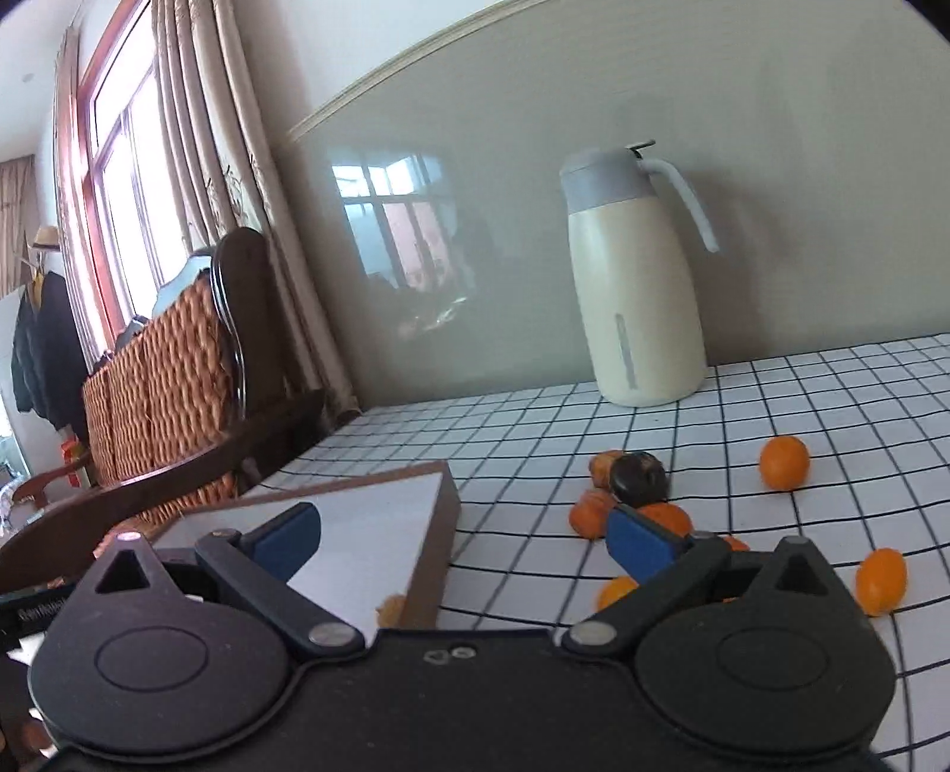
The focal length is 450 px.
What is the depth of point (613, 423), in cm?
43.4
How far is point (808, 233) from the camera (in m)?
0.388
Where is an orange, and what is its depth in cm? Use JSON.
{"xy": [608, 591], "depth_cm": 19.4}
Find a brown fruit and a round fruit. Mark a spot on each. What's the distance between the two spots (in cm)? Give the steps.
Brown fruit: at (588, 515), depth ≈ 27.5 cm
Round fruit: at (783, 462), depth ≈ 23.3 cm
Offset across the image ≈ 13.2 cm
Depth offset = 27.5 − 23.3 = 4.2 cm
Straight-line distance = √(offset across the image² + depth offset²) = √(13.2² + 4.2²) = 13.9 cm
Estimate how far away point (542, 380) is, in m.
0.641
